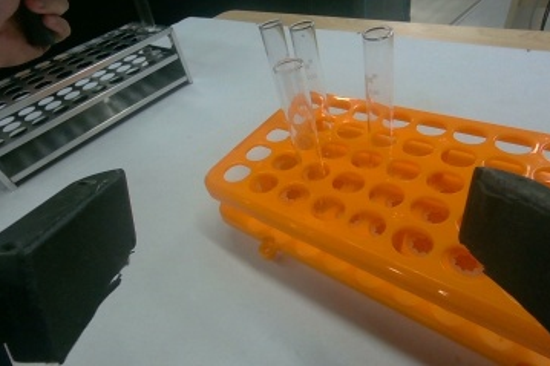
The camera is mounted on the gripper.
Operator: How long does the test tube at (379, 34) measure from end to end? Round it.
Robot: Somewhere around 7 cm.
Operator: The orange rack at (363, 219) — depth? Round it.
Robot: Close to 17 cm.
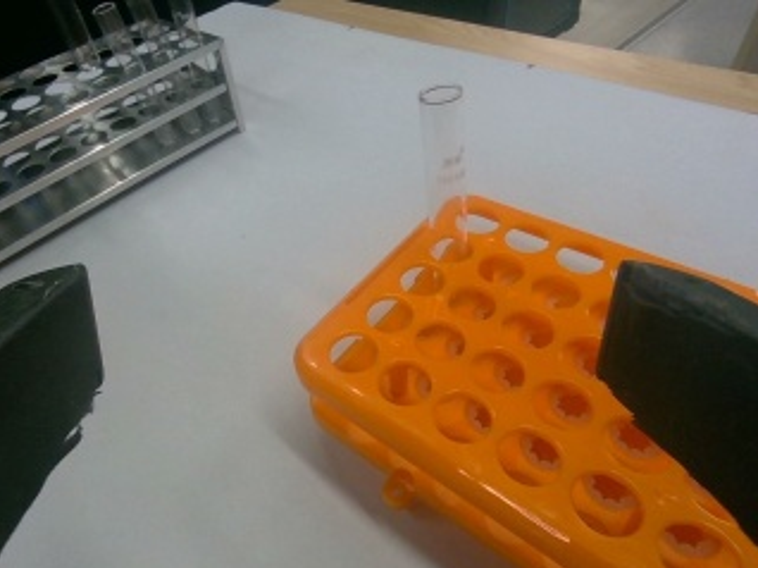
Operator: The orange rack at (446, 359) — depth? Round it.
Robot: Close to 19 cm.
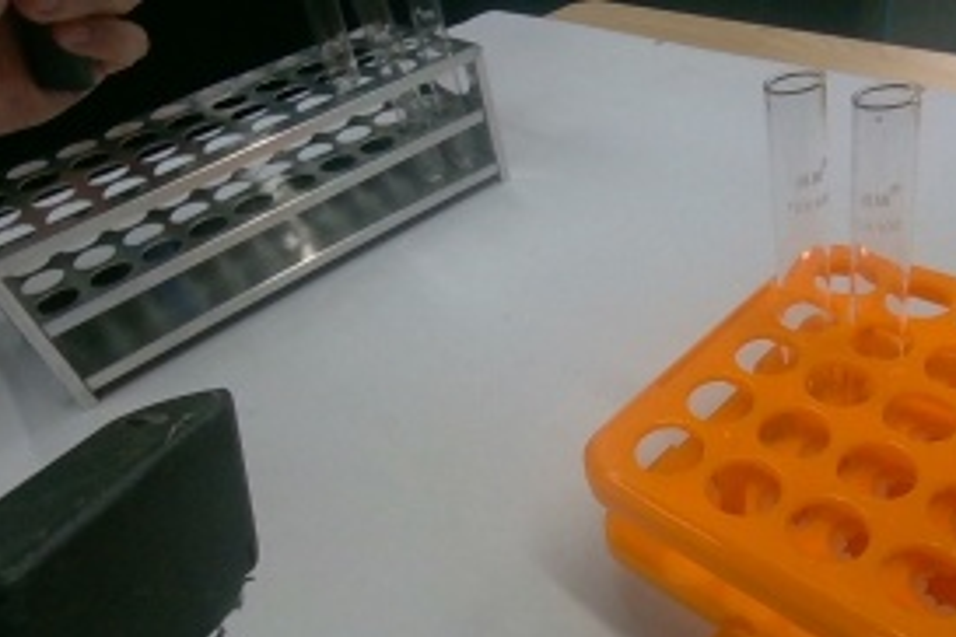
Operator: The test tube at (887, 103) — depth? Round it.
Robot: Close to 17 cm.
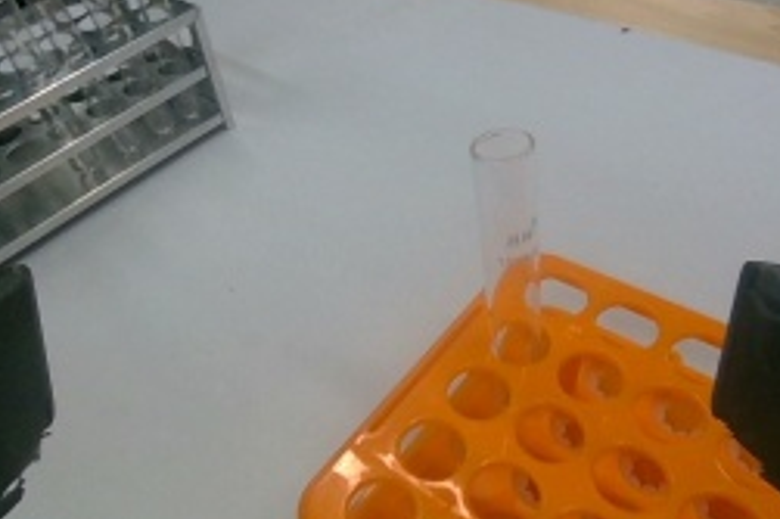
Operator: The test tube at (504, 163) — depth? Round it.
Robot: Close to 16 cm.
